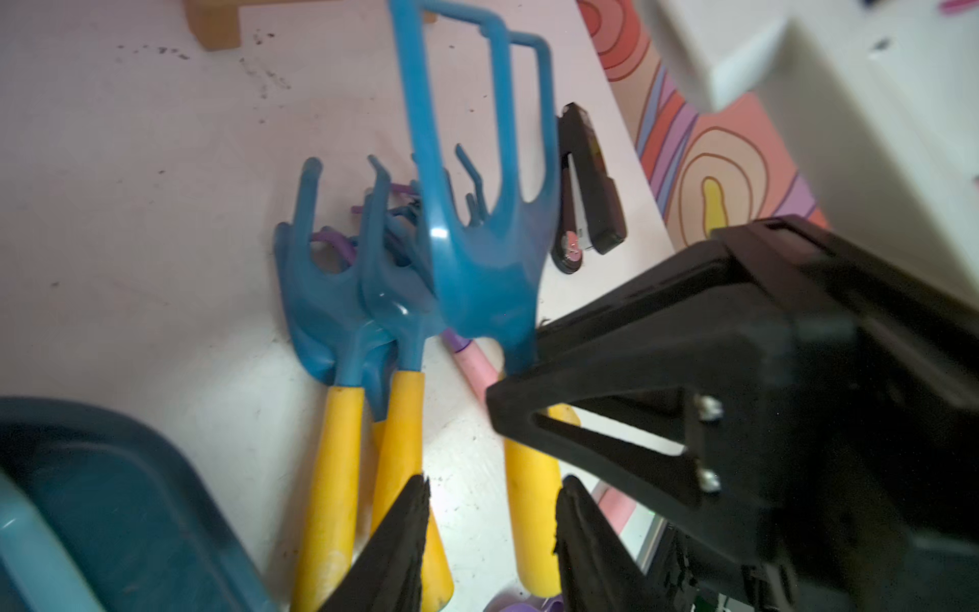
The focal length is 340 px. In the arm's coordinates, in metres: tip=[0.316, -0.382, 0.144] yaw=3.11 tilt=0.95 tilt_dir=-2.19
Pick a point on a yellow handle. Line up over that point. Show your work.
Yellow handle: at (331, 511)
Where the gripper would land: (354, 449)
Gap right in the picture ≈ -0.014 m
Gap up in the picture ≈ -0.021 m
Picture right, in the arm's axes = (cos(yaw), sin(yaw)) = (cos(3.11), sin(3.11)) = (-1.000, 0.032)
Picture up, in the arm's axes = (-sin(yaw), cos(yaw)) = (-0.032, -1.000)
Move = gap right * picture right + gap up * picture up = -0.014 * (-1.000, 0.032) + (-0.021) * (-0.032, -1.000) = (0.015, 0.021) m
Goal = tip + move = (0.316, -0.382) + (0.015, 0.021) = (0.331, -0.361) m
Distance to move = sqrt(0.015^2 + 0.021^2) = 0.026 m
Lined up to begin with (within 0.02 m)? 0.026 >= 0.02, so no
